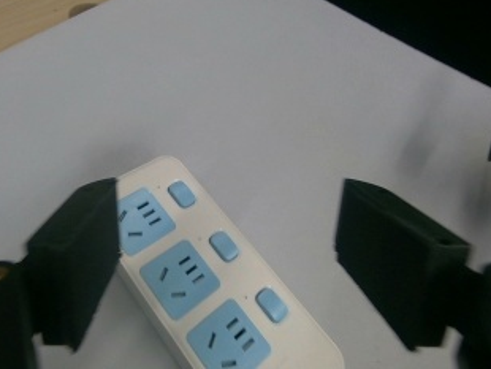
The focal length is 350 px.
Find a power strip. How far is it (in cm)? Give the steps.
Pixel: (232, 320)
Opposite edges: (160, 331), (256, 251)
Size in pixels = √((256 − 160)² + (331 − 251)²) = 125 px
Real size ≈ 7.1 cm
Distance from the camera = focal length × real size ÷ size in pixels = 350 × 7.1 ÷ 125 = 19.9 cm
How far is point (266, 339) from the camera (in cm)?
18.1
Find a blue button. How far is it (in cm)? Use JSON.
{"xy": [276, 309], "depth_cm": 19.0}
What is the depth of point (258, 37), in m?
0.376
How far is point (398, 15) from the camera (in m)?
0.487
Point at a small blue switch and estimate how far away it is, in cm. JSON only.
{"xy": [182, 195], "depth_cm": 21.6}
